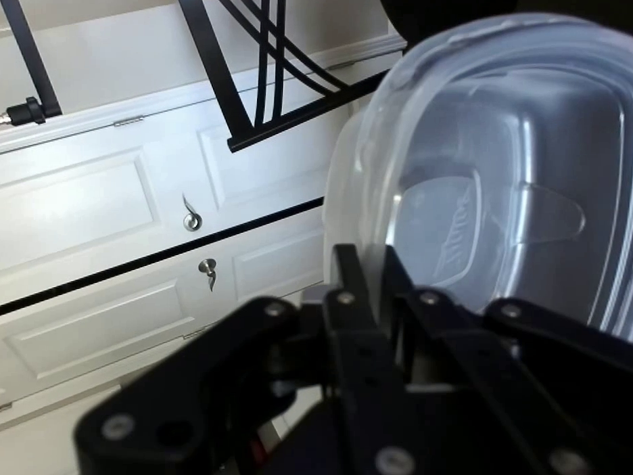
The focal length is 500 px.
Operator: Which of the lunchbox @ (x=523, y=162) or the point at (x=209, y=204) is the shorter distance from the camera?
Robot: The lunchbox @ (x=523, y=162)
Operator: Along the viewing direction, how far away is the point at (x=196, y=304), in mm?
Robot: Approx. 1714 mm
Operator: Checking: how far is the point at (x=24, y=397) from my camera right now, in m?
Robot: Approx. 1.577 m
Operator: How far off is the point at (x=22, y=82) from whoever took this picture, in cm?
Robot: Approx. 123.2 cm
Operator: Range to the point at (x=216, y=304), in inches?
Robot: Approx. 69.1 in
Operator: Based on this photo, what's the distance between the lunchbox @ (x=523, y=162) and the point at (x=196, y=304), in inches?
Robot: Approx. 63.3 in
